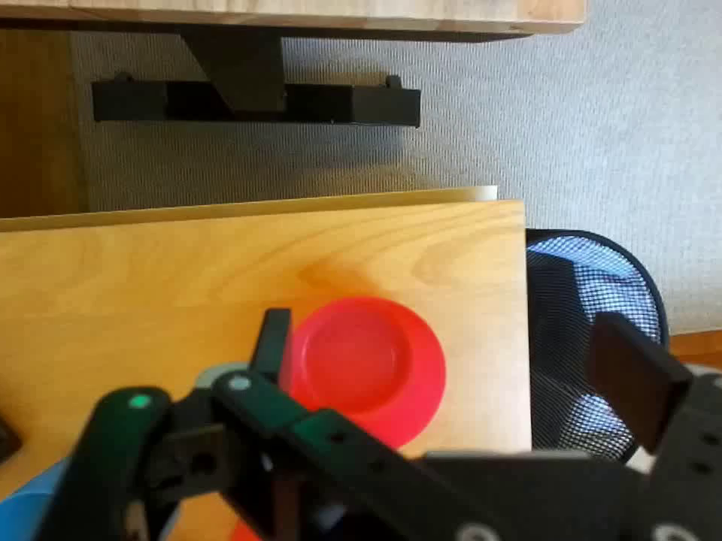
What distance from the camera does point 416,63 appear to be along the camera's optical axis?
1.196 metres

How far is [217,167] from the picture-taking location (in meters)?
1.177

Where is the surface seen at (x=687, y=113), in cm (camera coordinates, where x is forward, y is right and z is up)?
(126.3, 72.2, 34.9)

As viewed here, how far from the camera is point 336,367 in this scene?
40.0 cm

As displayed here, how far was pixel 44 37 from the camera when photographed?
1.116m

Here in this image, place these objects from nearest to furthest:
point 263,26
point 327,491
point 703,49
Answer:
point 327,491
point 263,26
point 703,49

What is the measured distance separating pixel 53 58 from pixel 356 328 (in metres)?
1.077

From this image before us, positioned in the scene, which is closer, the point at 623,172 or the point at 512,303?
the point at 512,303

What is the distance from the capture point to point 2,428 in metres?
0.402

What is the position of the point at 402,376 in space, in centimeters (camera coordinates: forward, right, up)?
(39.1, 2.9, -7.5)

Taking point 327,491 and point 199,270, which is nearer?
point 327,491

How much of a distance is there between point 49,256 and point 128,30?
24.7 centimetres

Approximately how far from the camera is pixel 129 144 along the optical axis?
1.155 metres

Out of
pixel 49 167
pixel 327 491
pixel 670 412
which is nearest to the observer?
pixel 327 491

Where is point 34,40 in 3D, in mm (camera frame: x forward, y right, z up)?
(1115, -676, 477)

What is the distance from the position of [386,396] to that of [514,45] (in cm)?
105.2

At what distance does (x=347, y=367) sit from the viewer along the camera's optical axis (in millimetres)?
400

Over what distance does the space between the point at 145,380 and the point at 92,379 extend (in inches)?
1.58

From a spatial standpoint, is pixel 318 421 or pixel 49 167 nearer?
pixel 318 421

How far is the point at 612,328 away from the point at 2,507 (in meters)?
0.371

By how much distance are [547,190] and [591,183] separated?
0.100m

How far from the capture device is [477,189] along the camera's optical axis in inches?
18.88

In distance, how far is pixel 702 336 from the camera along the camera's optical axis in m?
1.342
